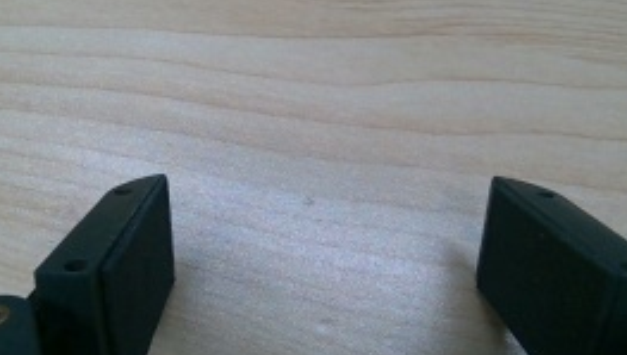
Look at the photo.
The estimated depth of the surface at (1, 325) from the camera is 58 millimeters.
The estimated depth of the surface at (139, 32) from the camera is 137 millimeters.
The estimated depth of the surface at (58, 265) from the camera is 63 millimeters.
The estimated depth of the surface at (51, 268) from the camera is 62 millimeters.
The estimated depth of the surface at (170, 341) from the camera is 96 millimeters.
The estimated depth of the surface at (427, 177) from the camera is 118 millimeters.
